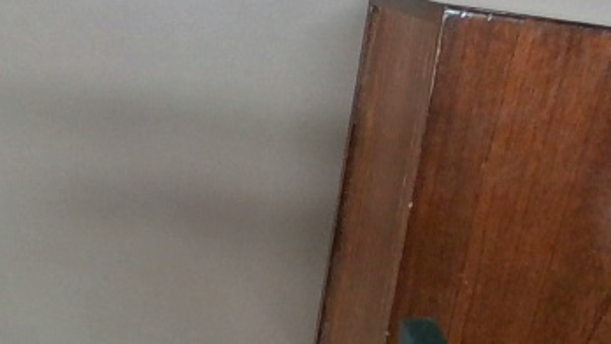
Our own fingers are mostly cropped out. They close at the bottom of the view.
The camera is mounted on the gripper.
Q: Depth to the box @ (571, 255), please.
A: 388 millimetres
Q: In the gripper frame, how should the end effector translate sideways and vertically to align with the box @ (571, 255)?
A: Right by 199 millimetres, then down by 55 millimetres
